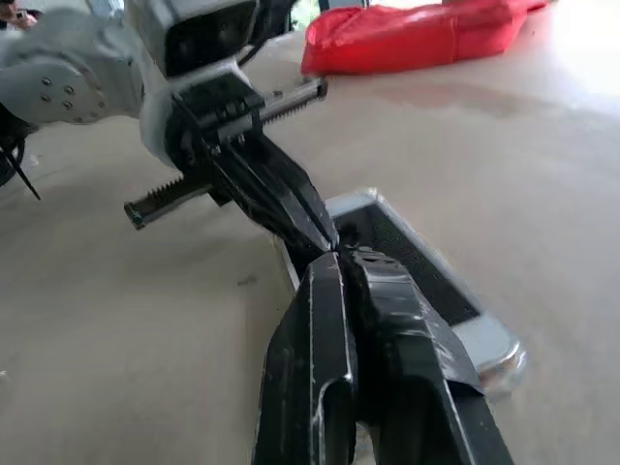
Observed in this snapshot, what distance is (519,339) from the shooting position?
11.3 centimetres

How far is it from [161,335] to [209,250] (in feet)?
0.161

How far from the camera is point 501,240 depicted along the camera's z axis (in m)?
0.146

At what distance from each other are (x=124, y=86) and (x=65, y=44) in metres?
0.037

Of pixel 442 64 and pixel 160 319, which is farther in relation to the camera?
pixel 442 64

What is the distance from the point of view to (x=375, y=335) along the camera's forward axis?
6.3cm

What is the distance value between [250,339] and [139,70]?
14.8cm

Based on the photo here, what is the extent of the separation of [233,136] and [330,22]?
0.349 m

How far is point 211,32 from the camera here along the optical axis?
146 mm

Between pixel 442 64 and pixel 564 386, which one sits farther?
pixel 442 64

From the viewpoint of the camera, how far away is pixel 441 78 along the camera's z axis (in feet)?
1.014

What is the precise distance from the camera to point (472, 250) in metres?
0.145

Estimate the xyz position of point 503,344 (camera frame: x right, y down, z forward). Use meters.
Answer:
(0.057, 0.032, 0.109)

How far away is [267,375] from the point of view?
60mm

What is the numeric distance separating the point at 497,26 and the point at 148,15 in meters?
0.294

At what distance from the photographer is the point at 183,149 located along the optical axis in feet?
0.561

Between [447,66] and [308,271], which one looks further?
[447,66]

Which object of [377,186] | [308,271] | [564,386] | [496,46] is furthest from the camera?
[496,46]

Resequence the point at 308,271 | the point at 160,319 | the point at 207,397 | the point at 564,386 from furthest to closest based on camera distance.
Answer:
the point at 160,319 → the point at 207,397 → the point at 564,386 → the point at 308,271

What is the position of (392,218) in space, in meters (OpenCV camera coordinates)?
(0.037, -0.006, 0.158)

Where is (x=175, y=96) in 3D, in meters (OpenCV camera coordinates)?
(-0.054, -0.057, 0.158)

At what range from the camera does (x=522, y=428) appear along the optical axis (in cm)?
9.6

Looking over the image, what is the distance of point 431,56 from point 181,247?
271 millimetres
